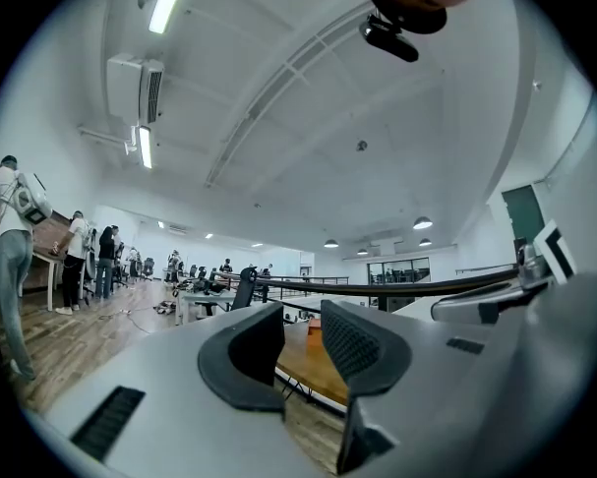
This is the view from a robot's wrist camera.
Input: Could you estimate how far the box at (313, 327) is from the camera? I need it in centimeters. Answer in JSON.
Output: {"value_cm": 77.7}
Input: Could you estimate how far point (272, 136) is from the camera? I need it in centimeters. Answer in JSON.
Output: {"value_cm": 236.5}
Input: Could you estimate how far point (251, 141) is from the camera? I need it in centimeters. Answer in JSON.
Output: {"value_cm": 246.2}
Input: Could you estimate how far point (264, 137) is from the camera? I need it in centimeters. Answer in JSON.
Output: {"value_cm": 238.1}
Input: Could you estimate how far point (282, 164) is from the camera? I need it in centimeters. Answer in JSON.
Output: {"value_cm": 310.3}
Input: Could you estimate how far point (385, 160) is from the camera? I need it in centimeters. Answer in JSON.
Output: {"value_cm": 271.1}
